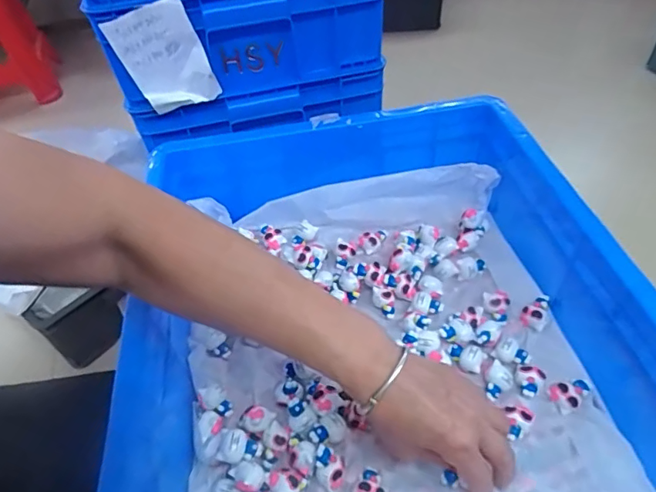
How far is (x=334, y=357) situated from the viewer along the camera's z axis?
0.333 m

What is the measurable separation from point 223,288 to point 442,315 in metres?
0.256

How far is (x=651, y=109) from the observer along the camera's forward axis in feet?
5.505

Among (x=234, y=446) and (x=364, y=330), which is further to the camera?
(x=234, y=446)

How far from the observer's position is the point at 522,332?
18.91 inches

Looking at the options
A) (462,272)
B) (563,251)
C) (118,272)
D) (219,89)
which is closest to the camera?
(118,272)

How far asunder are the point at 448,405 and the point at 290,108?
55.5 cm

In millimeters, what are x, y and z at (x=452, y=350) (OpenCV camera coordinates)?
(119, 100, 459)

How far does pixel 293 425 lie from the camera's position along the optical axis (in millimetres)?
421

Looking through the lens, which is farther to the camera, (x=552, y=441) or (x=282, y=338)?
(x=552, y=441)

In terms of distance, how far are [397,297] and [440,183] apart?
0.160 m

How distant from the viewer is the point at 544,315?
1.529 feet

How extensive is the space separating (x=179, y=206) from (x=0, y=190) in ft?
0.335

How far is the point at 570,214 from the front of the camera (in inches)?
16.43

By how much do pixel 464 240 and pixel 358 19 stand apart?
0.372 meters

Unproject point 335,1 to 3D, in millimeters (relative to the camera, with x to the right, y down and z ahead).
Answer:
(11, -340, 672)

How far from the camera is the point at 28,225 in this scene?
259mm

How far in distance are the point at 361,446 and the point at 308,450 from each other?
0.049 m

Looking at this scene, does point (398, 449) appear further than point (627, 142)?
No

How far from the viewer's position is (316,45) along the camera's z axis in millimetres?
713

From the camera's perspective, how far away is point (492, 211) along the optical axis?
59.8 centimetres

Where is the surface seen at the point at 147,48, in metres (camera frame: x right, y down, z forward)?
(-0.239, -0.261, 0.651)

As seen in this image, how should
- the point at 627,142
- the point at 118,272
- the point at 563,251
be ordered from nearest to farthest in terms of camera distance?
the point at 118,272 → the point at 563,251 → the point at 627,142
